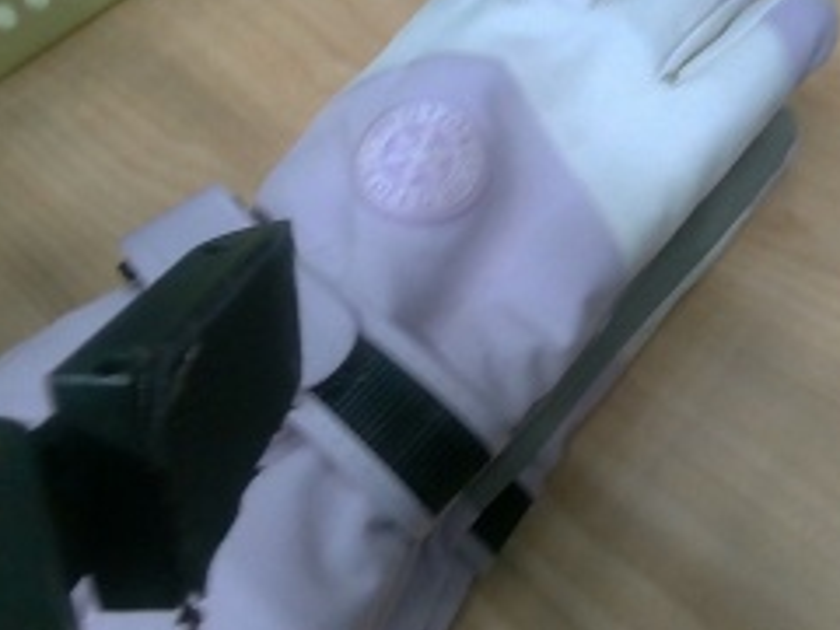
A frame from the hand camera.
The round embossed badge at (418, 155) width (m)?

0.027 m

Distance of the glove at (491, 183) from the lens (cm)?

16.5 cm

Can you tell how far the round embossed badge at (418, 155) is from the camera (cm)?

16.3 cm

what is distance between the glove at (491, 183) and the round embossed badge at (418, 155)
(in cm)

1.7 cm

